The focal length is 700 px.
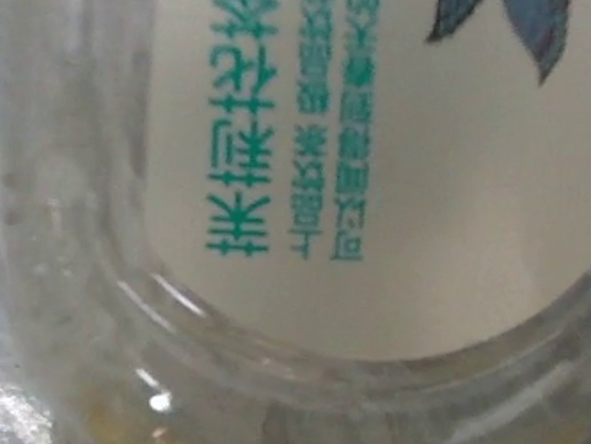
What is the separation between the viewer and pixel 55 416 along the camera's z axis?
106 millimetres

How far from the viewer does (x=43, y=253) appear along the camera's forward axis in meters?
0.104

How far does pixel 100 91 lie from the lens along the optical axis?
0.102 metres

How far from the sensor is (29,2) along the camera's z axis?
100 mm

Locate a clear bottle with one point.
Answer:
[345, 198]

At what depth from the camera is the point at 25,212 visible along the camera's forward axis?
0.103 metres

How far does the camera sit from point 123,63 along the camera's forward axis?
0.332 feet

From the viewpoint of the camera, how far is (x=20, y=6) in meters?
0.100

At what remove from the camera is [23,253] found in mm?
103
